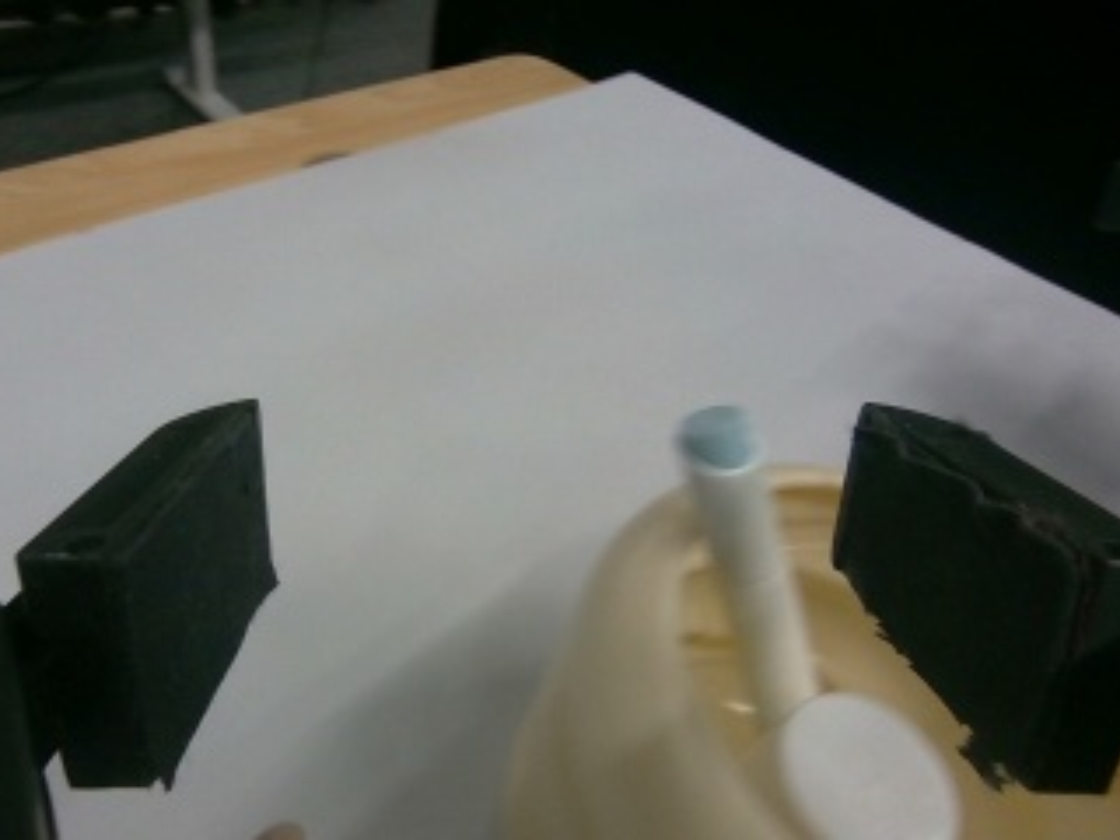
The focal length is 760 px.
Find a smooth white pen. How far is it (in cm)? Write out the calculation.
Location: (722, 456)
Edges: (721, 573), (782, 556)
Apparent span = sqrt((782 - 721)^2 + (573 - 556)^2) = 63 px
Actual span ≈ 1.0 cm
Distance from the camera = focal length * actual span / apparent span = 760 * 1.0 / 63 = 12.1 cm
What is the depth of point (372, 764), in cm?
19.2
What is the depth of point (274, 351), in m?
0.292
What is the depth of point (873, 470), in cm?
9.1
